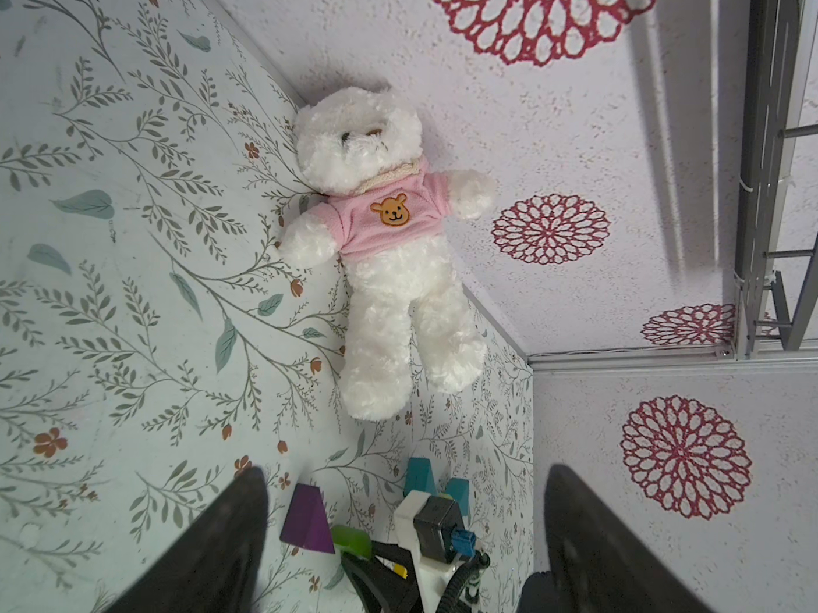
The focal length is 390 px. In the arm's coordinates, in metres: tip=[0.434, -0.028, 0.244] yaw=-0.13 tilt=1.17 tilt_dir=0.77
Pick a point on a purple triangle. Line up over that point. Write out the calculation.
Purple triangle: at (305, 531)
Where the gripper would land: (67, 441)
Error right in the image ~ -0.029 m (measured parallel to the ground, though from here the point appears right of the landing spot)
Error up in the image ~ -0.005 m
Image right, in the arm's axes = (cos(yaw), sin(yaw)) = (cos(-0.13), sin(-0.13)) = (0.992, -0.130)
Image up, in the arm's axes = (-sin(yaw), cos(yaw)) = (0.130, 0.992)
Move = error right * image right + error up * image up = -0.029 * (0.992, -0.130) + (-0.005) * (0.130, 0.992) = (-0.029, -0.001) m
New position = tip + move = (0.434, -0.028) + (-0.029, -0.001) = (0.405, -0.029) m
Length of the move = sqrt((-0.029)**2 + (-0.001)**2) = 0.029 m
Lined up before the move (within 0.02 m)? 0.029 >= 0.02, so no
